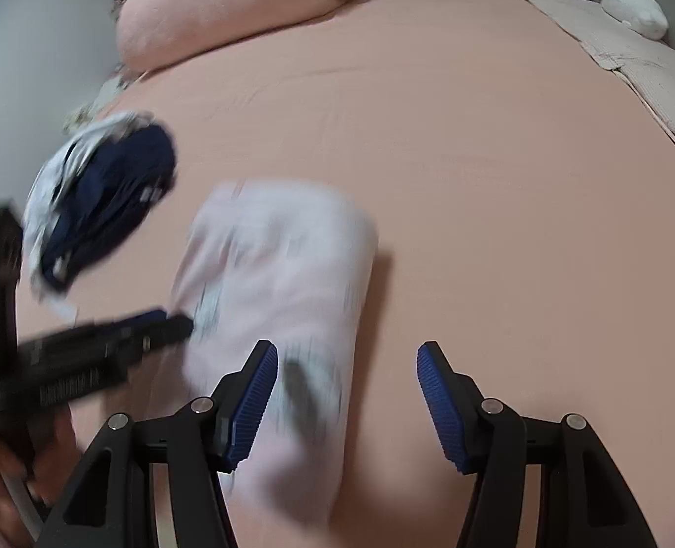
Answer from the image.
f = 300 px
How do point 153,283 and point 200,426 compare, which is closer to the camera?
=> point 200,426
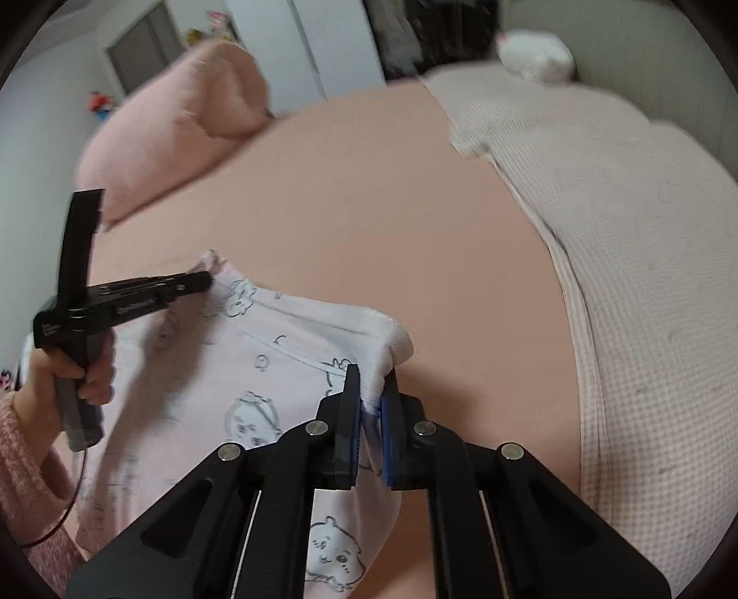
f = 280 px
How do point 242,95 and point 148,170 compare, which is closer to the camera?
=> point 148,170
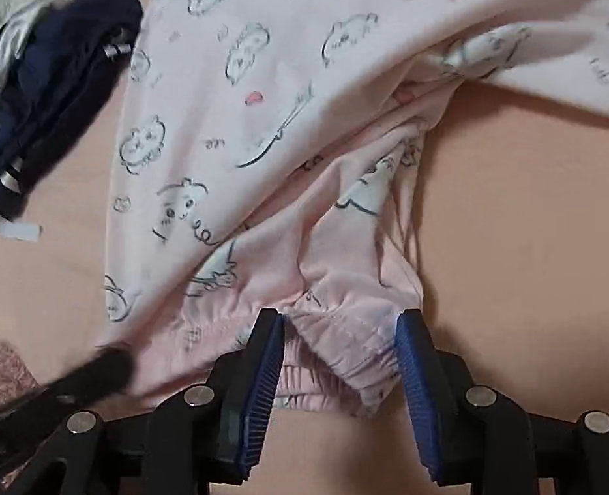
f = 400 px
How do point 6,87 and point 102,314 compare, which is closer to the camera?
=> point 102,314
